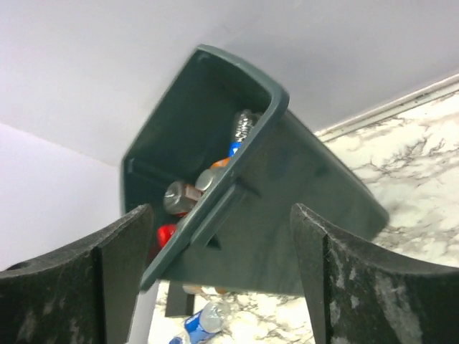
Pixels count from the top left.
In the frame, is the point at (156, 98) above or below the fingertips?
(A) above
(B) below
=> A
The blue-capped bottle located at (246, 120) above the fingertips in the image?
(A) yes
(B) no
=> A
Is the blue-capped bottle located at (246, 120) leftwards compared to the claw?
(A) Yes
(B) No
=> B
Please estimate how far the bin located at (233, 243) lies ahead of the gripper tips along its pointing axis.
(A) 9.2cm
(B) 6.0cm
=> B
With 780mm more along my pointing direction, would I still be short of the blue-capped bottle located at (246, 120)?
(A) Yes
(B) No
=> B
